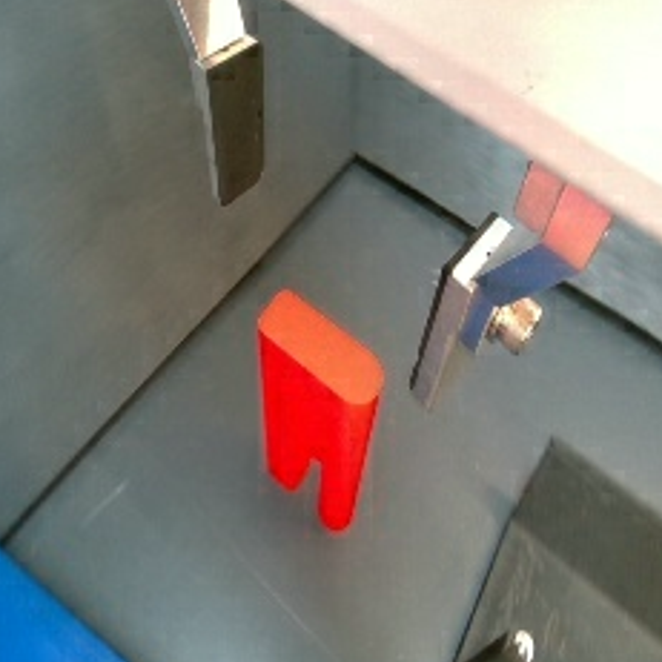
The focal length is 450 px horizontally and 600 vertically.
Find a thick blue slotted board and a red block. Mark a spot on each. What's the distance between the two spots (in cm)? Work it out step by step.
Thick blue slotted board: pixel (18, 643), depth ≈ 17.3 cm
Red block: pixel (322, 388), depth ≈ 17.1 cm
Difference in the image plane ≈ 14.0 cm
Depth difference = 17.3 - 17.1 = 0.2 cm
Total distance = √(difference in the image plane² + depth difference²) = √(14.0² + 0.2²) = 14.0 cm
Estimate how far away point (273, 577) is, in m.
0.235
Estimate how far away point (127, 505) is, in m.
0.251
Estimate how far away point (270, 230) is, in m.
0.333
